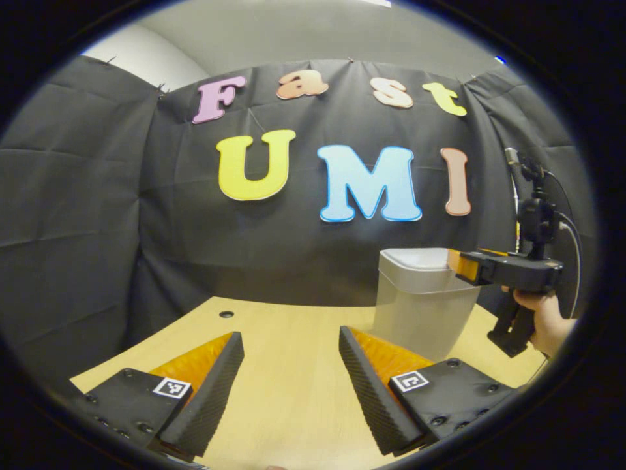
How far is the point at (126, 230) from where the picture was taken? Roughly 70.9 cm.
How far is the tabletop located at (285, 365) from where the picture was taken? Roughly 41.6 cm.
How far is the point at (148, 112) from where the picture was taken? Roughly 71.4 cm.
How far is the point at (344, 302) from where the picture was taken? Roughly 80.9 cm.
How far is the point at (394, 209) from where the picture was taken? Roughly 73.7 cm.
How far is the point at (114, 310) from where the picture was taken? Roughly 55.6 cm.
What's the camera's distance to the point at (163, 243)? It's about 79.5 cm away.
